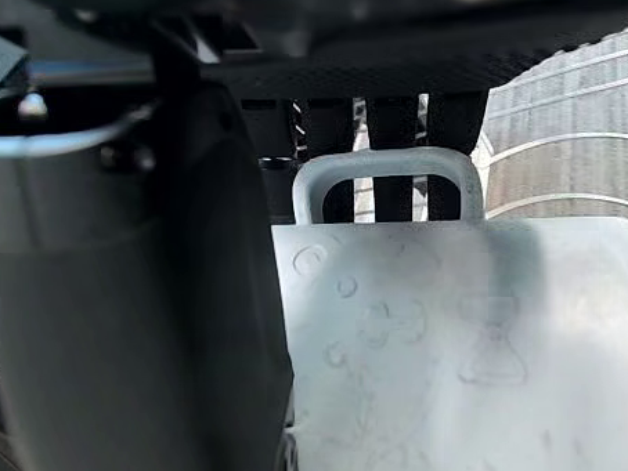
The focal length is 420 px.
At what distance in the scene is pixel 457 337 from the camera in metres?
0.077

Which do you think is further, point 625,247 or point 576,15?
point 625,247

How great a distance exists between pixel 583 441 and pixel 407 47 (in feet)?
0.229

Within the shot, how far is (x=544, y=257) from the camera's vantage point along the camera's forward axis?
7.9 centimetres

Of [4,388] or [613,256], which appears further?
[613,256]

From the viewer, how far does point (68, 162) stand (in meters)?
0.042

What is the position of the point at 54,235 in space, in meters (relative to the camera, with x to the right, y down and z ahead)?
(-0.025, 0.000, 0.044)

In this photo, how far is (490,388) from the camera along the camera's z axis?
0.072 metres

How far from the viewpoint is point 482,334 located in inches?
2.99

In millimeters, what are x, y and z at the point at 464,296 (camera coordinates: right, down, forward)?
(29, 12, 79)

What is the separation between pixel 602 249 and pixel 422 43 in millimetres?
54

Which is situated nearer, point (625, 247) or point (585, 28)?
point (585, 28)

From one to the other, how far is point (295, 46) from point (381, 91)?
0.094ft

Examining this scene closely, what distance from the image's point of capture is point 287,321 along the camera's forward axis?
8.8cm

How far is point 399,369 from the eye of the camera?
0.255 feet

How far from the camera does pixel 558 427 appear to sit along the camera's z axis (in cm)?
6.8

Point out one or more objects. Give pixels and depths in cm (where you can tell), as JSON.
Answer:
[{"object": "cup", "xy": [494, 361], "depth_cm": 7.4}, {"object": "rack wires", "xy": [605, 140]}, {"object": "handle", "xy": [389, 169]}]
